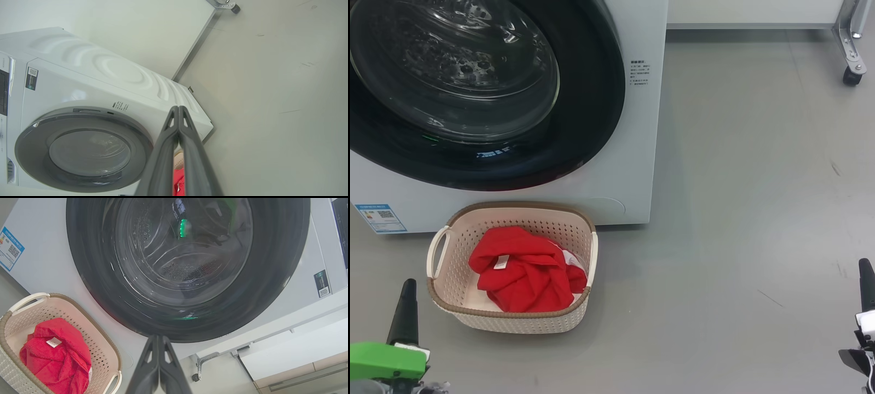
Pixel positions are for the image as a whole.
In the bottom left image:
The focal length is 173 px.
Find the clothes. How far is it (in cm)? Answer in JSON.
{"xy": [53, 362], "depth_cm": 41.0}
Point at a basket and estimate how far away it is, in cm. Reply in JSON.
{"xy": [10, 362], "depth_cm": 29.9}
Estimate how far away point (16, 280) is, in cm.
48.4
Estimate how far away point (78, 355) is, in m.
0.445
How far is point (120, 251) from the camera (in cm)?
42.9
